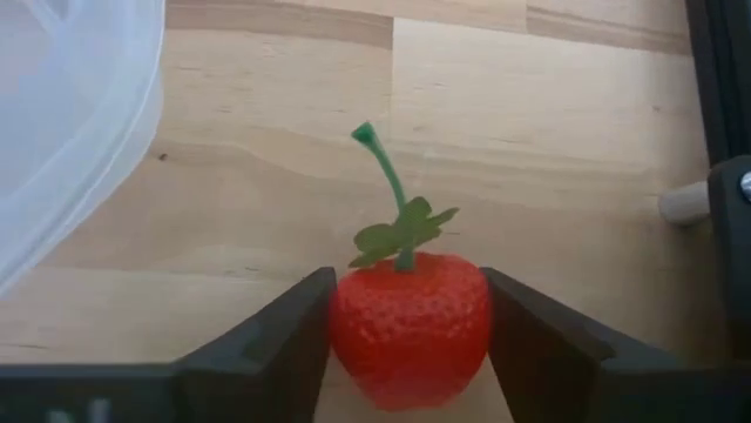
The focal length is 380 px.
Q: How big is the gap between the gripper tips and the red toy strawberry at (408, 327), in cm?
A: Roughly 2.9 cm.
